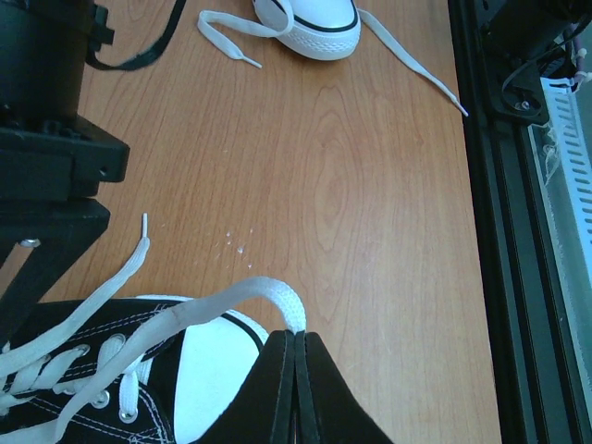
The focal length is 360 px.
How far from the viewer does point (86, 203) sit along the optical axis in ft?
0.446

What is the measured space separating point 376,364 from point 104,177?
0.208 m

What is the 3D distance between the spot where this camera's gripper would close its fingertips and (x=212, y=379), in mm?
112

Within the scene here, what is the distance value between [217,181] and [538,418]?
11.55 inches

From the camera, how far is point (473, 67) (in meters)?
0.380

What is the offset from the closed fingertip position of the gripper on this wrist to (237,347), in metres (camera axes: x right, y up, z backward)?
(-0.031, -0.033, -0.101)

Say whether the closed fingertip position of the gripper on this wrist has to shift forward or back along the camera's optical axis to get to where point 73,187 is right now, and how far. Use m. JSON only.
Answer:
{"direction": "forward", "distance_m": 0.027}

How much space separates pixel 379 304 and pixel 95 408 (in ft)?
0.612

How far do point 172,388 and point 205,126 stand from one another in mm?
192

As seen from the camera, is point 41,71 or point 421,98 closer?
point 41,71

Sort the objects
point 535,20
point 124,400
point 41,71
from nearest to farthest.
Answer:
point 41,71, point 124,400, point 535,20

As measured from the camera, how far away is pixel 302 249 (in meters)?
0.267

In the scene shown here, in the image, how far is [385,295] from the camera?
0.881ft

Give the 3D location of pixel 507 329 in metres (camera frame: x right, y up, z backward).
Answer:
(0.170, -0.084, -0.283)

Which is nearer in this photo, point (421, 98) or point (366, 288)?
point (366, 288)

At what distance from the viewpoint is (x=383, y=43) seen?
369 mm

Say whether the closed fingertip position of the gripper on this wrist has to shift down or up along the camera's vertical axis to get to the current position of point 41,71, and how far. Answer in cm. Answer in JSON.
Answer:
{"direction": "up", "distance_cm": 8.5}

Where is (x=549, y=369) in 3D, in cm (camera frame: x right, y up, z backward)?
(19.9, -11.3, -27.7)

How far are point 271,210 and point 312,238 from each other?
0.037m

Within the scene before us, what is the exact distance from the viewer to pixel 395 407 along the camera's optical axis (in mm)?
241

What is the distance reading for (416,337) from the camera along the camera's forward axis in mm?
262

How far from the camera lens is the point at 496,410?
0.836 ft

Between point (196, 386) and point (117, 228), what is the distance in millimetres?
120

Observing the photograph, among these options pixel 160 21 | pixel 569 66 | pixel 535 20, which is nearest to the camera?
pixel 160 21

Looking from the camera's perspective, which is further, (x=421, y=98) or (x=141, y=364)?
(x=421, y=98)

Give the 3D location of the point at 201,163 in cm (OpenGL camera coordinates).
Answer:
(-6.9, 4.6, -27.5)

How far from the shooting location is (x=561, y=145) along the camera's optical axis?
37.1 centimetres
